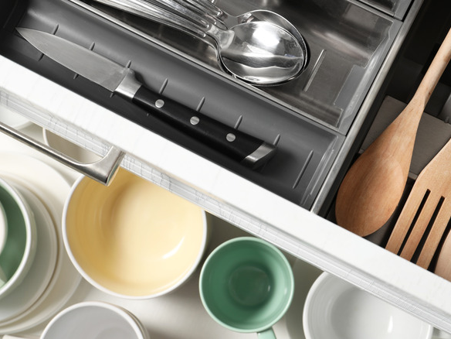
Prompt: Estimate, in the real 3D scene, the distance from the ceramic bowl at (132, 236) to the knife at (150, 99). Measure in m. Format: JSON
Response: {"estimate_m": 0.200}

Prompt: What's the camera depth reading for the knife in m? Format: JSON
Response: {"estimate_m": 0.676}

Prompt: The knife: how long in m? Format: JSON
Response: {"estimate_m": 0.232}

Prompt: What depth would a depth sensor at the camera report for the ceramic bowl at (132, 236) in m? Format: JSON
Response: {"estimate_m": 0.829}

Prompt: How broad is the ceramic bowl at (132, 236) in m? Format: JSON
Response: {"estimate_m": 0.144}

